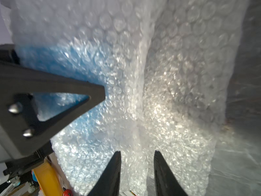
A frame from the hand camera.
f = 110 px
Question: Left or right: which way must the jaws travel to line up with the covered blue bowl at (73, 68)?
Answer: left

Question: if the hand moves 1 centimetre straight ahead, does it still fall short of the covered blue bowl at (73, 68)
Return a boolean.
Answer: true

